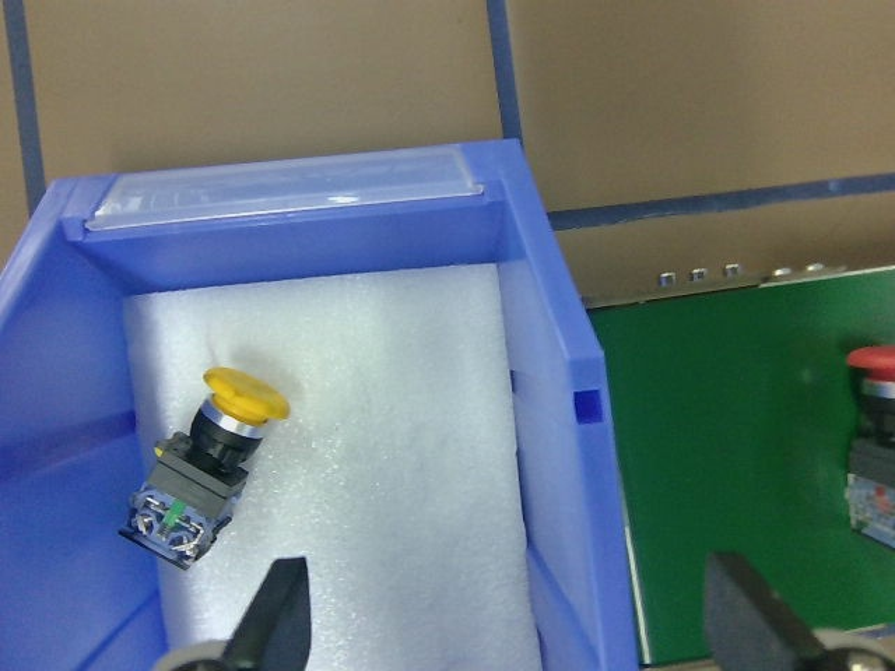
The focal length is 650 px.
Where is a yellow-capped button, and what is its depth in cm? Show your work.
Position in the image: (241, 397)
Edge pixels: (204, 377), (284, 417)
Apparent size = √((284 - 204)² + (417 - 377)²) = 89 px
Real size ≈ 3.6 cm
Depth = focal length × real size / apparent size = 650 × 3.6 / 89 = 26.3 cm
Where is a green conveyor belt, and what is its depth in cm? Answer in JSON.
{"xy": [732, 383], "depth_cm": 26.2}
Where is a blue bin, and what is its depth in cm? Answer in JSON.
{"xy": [106, 238], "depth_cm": 25.1}
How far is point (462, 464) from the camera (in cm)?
29.2
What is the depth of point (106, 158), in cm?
31.4
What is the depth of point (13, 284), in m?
0.23
